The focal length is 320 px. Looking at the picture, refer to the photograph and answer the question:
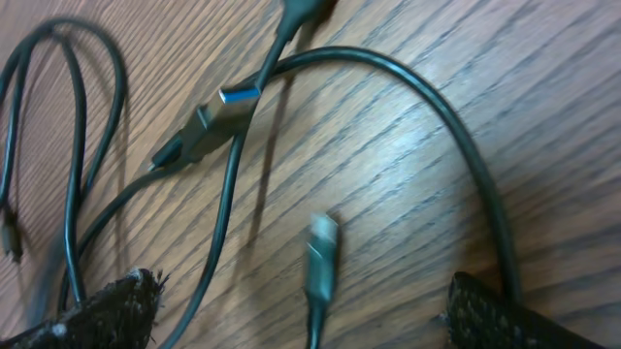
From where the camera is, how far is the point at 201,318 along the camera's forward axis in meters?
0.147

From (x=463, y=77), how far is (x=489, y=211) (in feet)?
0.138

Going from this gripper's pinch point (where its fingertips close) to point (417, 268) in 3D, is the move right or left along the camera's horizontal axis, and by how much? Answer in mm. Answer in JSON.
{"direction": "right", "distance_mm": 37}

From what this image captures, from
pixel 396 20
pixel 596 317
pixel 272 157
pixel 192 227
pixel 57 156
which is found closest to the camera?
pixel 596 317

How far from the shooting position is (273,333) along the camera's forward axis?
129 millimetres

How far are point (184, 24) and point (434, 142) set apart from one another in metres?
0.127

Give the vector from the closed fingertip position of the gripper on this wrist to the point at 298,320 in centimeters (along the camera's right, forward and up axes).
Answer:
(-0.4, 2.9, -2.3)

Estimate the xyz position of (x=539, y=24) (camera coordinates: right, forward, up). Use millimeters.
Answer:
(66, 89, 42)

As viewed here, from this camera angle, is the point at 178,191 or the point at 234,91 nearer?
the point at 234,91

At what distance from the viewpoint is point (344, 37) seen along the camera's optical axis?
115 millimetres

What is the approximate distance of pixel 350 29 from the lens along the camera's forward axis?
114 millimetres

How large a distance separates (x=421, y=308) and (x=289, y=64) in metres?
0.100

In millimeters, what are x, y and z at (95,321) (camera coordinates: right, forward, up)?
(-45, 65, -31)

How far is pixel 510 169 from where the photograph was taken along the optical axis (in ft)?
0.302

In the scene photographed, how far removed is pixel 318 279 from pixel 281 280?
0.060ft

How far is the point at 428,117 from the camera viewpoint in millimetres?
102

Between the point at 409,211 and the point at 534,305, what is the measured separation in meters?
0.043

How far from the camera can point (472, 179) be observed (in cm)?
9.6

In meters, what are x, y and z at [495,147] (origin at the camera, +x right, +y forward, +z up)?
(0.056, 0.094, 0.008)

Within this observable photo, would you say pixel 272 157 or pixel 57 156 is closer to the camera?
pixel 272 157

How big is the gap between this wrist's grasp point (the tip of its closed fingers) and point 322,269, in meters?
0.022

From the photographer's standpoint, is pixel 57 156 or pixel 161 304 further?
pixel 57 156

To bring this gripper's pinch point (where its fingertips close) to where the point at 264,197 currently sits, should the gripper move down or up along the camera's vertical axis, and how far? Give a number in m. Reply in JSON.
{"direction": "up", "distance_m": 0.025}

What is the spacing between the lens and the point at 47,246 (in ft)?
0.681

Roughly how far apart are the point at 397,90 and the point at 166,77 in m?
0.114

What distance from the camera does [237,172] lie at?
12.7 cm

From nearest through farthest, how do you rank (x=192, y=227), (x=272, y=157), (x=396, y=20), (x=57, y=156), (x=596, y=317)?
(x=596, y=317) < (x=396, y=20) < (x=272, y=157) < (x=192, y=227) < (x=57, y=156)
